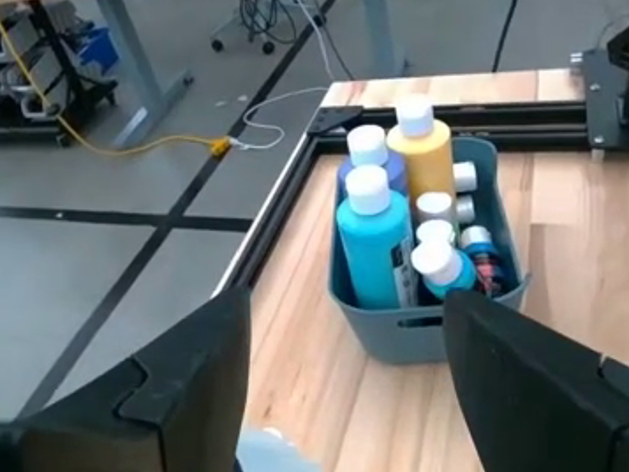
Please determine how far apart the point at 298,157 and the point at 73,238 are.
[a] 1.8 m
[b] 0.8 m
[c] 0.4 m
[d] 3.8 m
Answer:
a
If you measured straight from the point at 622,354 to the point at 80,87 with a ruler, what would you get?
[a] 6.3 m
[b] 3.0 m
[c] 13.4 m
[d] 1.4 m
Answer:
b
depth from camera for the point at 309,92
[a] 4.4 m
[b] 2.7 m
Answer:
b
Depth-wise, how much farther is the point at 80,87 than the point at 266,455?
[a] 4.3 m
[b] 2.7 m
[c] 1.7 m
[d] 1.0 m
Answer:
b
